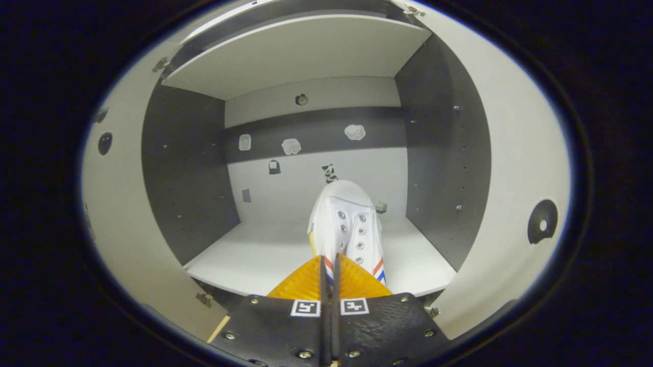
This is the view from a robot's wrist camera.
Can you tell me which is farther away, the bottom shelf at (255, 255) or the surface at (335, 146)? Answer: The surface at (335, 146) is deeper.
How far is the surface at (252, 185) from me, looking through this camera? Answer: Close to 417 millimetres.
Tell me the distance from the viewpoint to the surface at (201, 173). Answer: Depth: 297 millimetres.
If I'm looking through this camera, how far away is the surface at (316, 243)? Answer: Looks like 151 millimetres.
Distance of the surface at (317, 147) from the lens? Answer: 380 millimetres or so.
